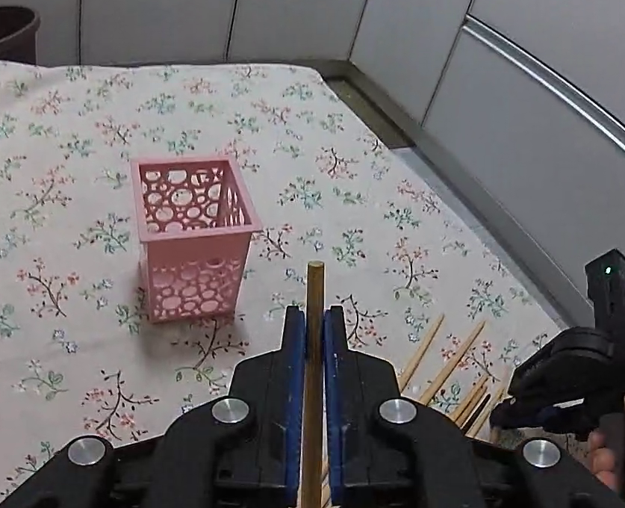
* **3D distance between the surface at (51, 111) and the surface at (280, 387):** 0.51 m
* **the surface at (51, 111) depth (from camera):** 0.46 m
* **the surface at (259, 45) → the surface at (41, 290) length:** 1.05 m
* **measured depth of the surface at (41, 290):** 0.32 m
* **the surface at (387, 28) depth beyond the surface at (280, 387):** 1.06 m
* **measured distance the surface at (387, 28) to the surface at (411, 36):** 0.10 m
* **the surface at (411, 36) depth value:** 1.08 m
